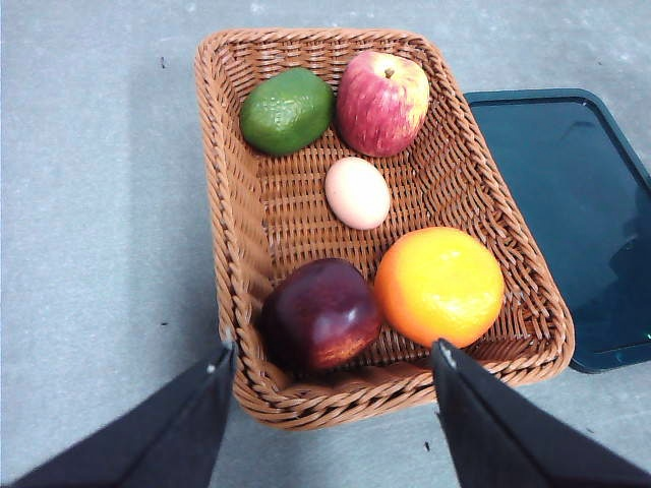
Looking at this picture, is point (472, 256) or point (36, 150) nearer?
point (472, 256)

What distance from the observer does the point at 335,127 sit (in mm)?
394

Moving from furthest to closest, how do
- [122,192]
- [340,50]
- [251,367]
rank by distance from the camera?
1. [340,50]
2. [122,192]
3. [251,367]

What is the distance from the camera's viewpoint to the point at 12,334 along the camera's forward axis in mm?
284

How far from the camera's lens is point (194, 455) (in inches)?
3.79

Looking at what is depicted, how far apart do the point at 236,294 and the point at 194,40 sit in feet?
1.017

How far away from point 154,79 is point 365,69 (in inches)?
7.85

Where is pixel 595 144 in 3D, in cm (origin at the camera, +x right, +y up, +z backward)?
(24.4, 9.4, -44.2)

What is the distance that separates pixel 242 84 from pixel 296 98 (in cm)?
6.5

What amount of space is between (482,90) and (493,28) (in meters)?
0.114

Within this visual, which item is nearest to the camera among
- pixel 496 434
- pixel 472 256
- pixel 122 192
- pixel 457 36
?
pixel 496 434

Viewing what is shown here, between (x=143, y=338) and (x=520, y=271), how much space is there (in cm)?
24.2

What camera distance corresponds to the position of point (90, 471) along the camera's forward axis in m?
0.071

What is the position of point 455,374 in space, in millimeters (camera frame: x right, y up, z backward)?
(26, -30, -105)

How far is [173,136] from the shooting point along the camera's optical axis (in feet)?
1.254

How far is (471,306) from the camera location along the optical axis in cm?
26.0

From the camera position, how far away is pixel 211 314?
0.308 meters

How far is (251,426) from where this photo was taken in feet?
0.910

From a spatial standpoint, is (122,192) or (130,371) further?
(122,192)

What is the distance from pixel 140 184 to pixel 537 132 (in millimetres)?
354

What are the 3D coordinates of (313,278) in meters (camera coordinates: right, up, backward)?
(-0.014, -0.019, -0.254)

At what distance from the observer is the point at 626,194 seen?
41.5 cm

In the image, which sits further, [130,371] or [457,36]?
[457,36]
